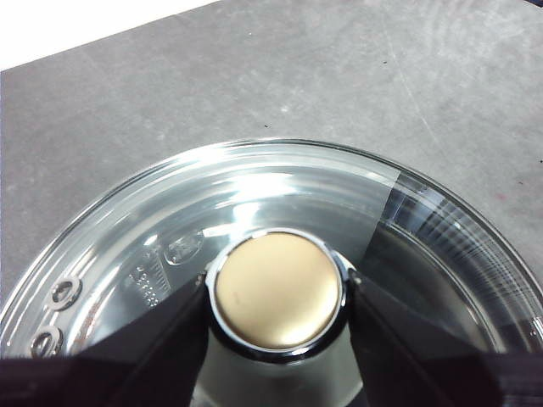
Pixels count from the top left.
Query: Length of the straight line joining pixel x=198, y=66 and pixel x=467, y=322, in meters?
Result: Approximately 0.474m.
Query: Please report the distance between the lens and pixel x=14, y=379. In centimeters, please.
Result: 5.3cm or so.
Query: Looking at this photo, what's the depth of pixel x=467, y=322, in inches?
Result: 6.5in or so.
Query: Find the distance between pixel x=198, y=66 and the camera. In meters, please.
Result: Around 0.528m.
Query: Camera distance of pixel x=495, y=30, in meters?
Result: The camera is 0.616m from pixel x=495, y=30.
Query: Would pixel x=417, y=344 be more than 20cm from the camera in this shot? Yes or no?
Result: No
